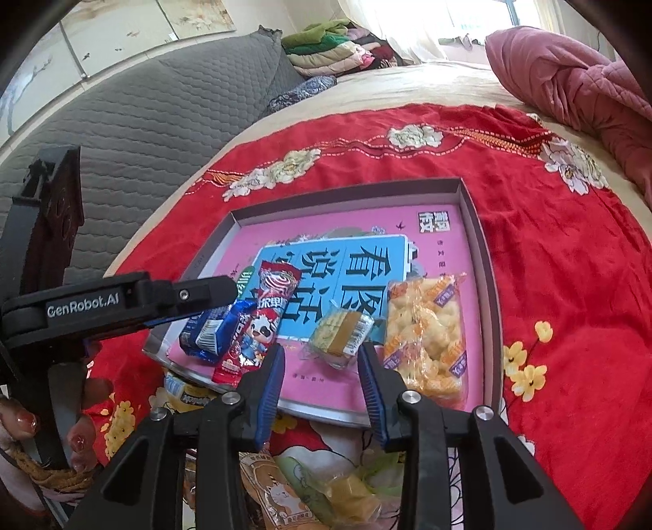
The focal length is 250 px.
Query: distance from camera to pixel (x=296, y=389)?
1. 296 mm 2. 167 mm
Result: 2. 167 mm
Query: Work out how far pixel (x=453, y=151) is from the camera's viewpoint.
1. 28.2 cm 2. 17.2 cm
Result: 1. 28.2 cm
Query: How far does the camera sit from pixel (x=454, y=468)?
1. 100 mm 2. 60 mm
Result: 1. 100 mm
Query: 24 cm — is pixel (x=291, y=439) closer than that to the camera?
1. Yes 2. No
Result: 1. Yes
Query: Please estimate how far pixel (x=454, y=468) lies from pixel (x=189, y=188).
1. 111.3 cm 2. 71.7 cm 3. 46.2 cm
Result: 2. 71.7 cm
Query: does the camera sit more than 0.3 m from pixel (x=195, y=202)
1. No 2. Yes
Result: 2. Yes
